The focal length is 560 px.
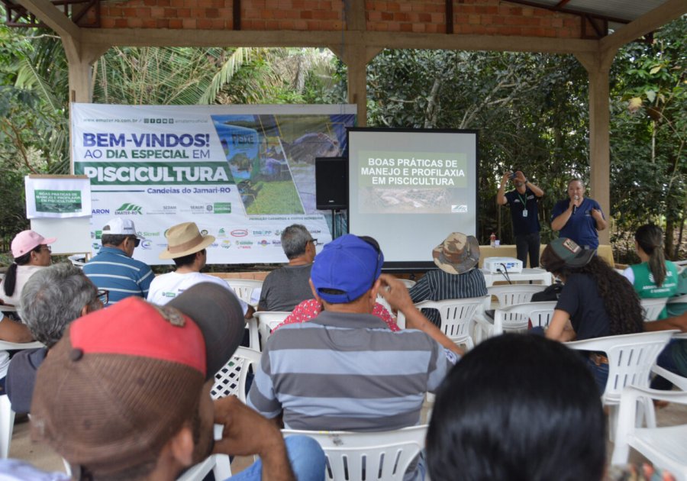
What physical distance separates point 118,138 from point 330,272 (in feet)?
18.7

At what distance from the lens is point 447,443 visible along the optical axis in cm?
65

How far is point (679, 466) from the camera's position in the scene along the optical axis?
1642 millimetres

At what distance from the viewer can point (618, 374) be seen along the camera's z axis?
7.96 feet

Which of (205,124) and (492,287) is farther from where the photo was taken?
(205,124)

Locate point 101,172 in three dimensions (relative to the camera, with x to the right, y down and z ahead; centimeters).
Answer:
(-281, -78, 655)

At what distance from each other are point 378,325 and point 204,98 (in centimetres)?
866

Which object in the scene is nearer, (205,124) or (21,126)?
(205,124)

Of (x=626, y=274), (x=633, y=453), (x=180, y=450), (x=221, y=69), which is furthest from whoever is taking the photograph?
(x=221, y=69)

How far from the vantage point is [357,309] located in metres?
1.69

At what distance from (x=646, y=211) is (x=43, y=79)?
33.7 ft

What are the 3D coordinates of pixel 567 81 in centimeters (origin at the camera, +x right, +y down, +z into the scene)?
(370, -263, 933)

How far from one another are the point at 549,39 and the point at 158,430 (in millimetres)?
7503

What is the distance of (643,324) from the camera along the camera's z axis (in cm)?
254

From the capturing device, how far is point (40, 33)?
28.2ft

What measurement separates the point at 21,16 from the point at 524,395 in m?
7.29

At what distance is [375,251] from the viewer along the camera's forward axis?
71.2 inches

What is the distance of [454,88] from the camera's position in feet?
32.3

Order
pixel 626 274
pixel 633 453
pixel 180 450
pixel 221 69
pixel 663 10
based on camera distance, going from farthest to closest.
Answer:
pixel 221 69 → pixel 663 10 → pixel 626 274 → pixel 633 453 → pixel 180 450

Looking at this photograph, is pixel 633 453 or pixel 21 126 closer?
pixel 633 453

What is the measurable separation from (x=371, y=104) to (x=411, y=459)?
901cm

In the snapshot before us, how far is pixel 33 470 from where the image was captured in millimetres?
831

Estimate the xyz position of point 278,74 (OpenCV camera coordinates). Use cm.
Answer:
(-135, -344, 1170)
